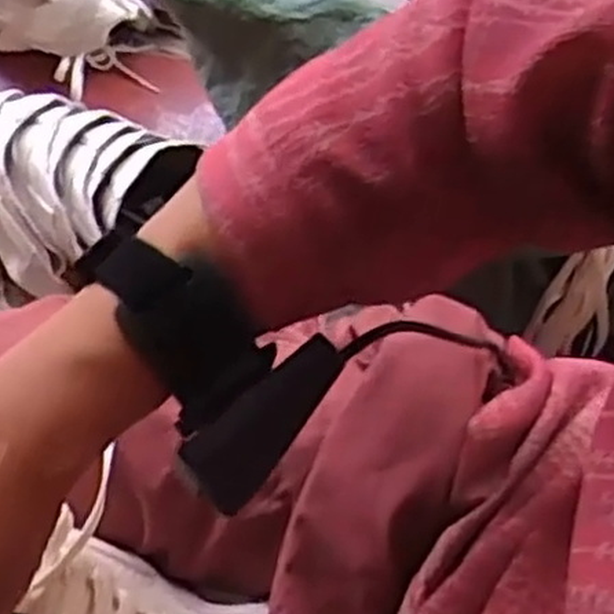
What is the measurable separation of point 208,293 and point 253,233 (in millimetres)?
27

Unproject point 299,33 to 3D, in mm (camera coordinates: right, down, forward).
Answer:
(-6, -199, 656)

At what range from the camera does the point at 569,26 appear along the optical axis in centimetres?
28.0

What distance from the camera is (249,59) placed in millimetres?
669

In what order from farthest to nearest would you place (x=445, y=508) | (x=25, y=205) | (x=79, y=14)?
(x=79, y=14), (x=25, y=205), (x=445, y=508)

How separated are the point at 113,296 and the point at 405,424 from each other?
0.187 m

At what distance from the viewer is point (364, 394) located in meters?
0.439

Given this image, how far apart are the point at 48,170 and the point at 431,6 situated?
2.078 ft

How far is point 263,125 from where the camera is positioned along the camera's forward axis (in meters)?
0.316

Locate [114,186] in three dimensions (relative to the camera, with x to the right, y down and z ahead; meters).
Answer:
(-0.185, -0.116, 0.878)

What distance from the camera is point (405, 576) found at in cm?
40.8

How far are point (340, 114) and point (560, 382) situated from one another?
0.209 meters

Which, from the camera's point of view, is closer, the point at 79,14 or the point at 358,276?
the point at 358,276

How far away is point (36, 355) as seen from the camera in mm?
302

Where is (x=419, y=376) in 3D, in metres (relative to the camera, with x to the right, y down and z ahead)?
(0.054, 0.033, 0.450)

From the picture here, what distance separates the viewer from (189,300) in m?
0.309

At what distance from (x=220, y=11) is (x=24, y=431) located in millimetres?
441

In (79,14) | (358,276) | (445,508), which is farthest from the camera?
(79,14)

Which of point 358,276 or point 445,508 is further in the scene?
point 445,508

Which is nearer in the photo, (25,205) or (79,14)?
(25,205)

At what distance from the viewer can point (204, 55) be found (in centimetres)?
69.2

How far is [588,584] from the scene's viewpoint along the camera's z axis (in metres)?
0.281

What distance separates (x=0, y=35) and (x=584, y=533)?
1.006 m
